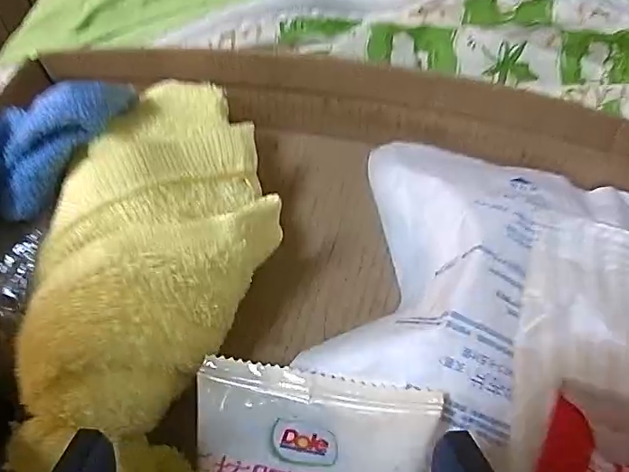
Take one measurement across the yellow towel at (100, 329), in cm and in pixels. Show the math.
Real span ≈ 5.3 cm
Edges: (28, 306), (201, 362)
Apparent span = sqrt((201 - 28)^2 + (362 - 306)^2) = 182 px
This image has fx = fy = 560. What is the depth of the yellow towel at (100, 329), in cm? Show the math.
Distance = focal length * real span / apparent span = 560 * 5.3 / 182 = 16.3 cm
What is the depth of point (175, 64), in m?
0.221
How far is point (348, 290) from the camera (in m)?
0.189
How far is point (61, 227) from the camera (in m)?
0.158
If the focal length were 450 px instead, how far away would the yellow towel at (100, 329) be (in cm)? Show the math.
Distance = focal length * real span / apparent span = 450 * 5.3 / 182 = 13.1 cm
